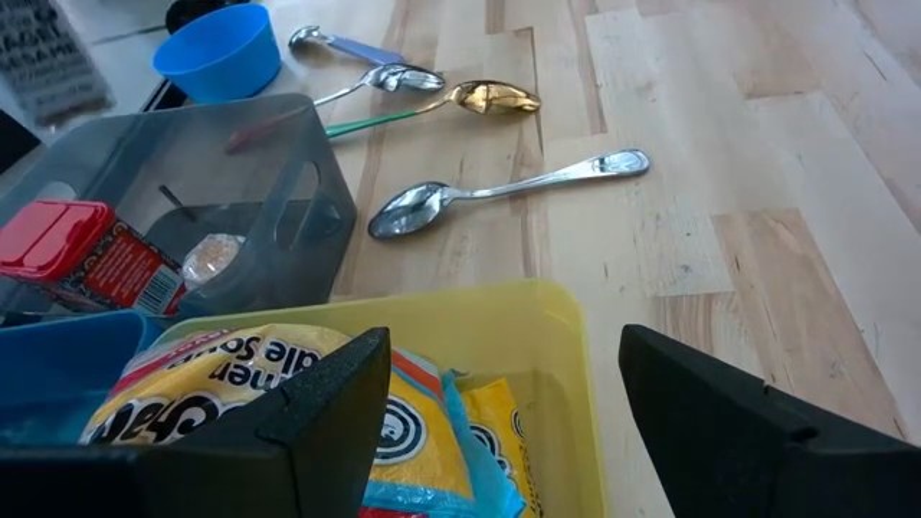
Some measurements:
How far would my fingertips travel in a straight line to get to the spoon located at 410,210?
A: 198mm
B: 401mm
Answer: A
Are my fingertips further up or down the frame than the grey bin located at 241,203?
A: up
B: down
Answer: B
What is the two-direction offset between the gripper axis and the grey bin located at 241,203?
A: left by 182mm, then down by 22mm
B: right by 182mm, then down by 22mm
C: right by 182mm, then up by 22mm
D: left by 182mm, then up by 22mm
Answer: A
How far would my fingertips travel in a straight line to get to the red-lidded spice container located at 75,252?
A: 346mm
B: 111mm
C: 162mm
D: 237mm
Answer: D
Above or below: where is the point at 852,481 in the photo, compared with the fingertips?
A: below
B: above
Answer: A
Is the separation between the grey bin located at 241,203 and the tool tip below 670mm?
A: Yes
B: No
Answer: A
